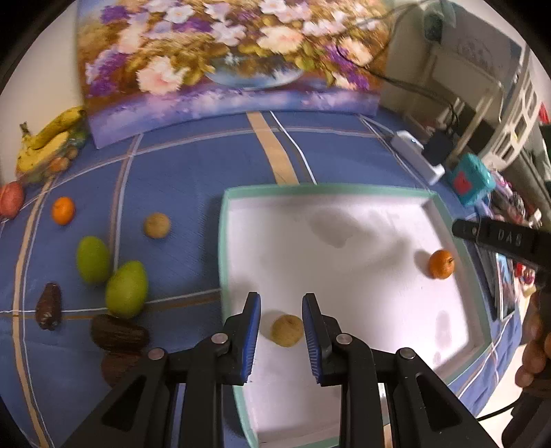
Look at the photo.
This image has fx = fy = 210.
Prompt: The spot at <117, 193> vs the brown round fruit at <287, 330>, which is nearer the lens? Reply in plain English.
Response: Should be the brown round fruit at <287, 330>.

Prompt: Compute the depth of the white tray at <344, 189> in camera coordinates. Use m. Roughly is fine. Reply in plain English.
Response: The depth is 0.22 meters.

Prompt: How much distance separates the camera from the spot at <419, 112>? Use m. Roughly is fine. Reply in plain English.
Response: 0.44 meters, roughly.

Prompt: In three-dimensional space, how far apart are the brown round fruit at <287, 330> and the white tray at <344, 189>? Use m. Roughly is fine. Reply in plain English.
Response: Straight line: 0.16 meters.

